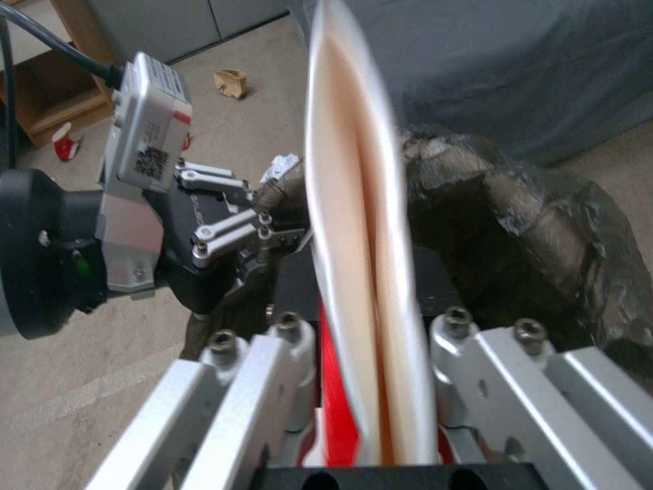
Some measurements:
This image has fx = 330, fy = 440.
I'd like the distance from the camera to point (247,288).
24.9 cm
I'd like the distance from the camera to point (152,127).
19.3 cm
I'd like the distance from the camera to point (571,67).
55.2 cm
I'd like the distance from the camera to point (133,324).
70.4 cm
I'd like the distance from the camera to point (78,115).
150.6 cm
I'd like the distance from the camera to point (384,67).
54.1 cm
